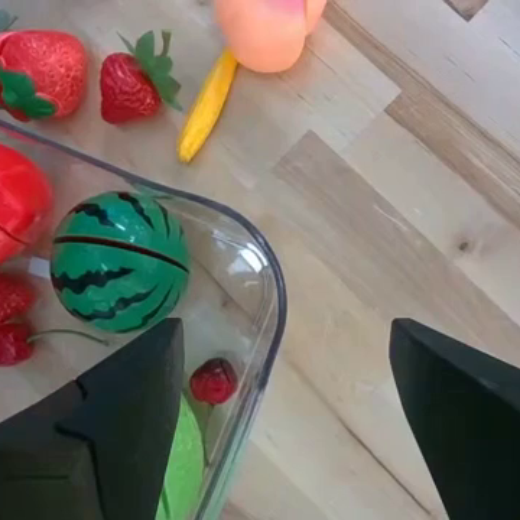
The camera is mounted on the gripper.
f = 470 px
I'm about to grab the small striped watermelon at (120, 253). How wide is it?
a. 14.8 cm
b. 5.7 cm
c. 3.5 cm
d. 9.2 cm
b
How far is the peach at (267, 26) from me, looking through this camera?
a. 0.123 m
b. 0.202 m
b
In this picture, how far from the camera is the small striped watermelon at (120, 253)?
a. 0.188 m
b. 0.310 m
a
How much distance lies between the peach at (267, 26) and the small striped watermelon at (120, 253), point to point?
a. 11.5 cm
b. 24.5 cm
a
